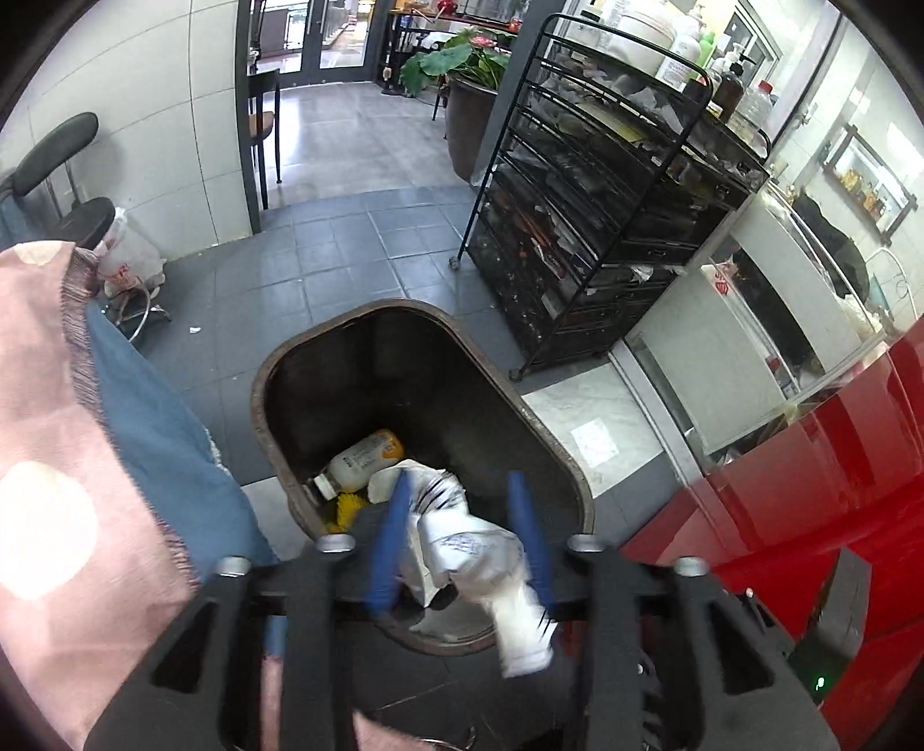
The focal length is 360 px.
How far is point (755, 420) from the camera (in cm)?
72.6
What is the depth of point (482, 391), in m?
0.341
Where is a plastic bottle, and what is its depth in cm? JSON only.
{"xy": [347, 473], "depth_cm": 48.1}
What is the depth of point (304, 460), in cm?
43.9
